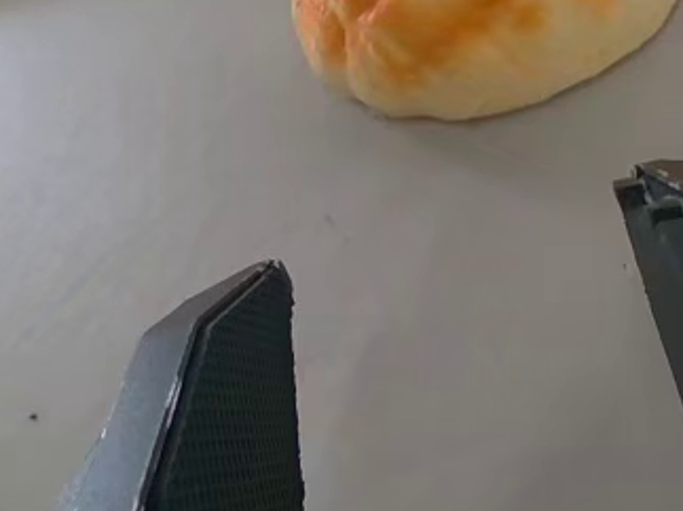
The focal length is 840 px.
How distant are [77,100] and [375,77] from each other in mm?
103

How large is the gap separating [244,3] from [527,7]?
0.106 meters

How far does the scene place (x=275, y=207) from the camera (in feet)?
0.596

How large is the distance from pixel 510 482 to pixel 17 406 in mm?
102

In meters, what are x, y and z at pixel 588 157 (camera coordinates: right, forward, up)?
(0.049, 0.161, 0.019)

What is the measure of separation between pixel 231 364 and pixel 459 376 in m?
0.065

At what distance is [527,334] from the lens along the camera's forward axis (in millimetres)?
141

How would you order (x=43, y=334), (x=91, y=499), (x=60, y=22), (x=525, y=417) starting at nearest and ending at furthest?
(x=91, y=499) → (x=525, y=417) → (x=43, y=334) → (x=60, y=22)

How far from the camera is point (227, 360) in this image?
82 mm

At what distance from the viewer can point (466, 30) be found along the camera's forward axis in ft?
0.509

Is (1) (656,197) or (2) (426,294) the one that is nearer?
(1) (656,197)

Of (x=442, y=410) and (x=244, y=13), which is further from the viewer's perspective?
(x=244, y=13)

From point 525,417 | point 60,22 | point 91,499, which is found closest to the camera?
point 91,499

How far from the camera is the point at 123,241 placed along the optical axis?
7.52 inches

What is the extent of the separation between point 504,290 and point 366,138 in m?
0.054

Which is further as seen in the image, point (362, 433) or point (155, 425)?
point (362, 433)

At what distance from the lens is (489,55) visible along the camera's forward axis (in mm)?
157

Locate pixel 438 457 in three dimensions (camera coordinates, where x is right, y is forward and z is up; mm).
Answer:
(15, 131, -31)

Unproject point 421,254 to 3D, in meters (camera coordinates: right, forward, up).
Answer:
(0.016, 0.161, 0.000)

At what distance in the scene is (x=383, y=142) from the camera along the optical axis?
0.183 m

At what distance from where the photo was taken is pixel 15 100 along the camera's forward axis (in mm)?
242

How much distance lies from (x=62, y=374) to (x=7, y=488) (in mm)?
24

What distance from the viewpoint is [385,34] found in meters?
0.160
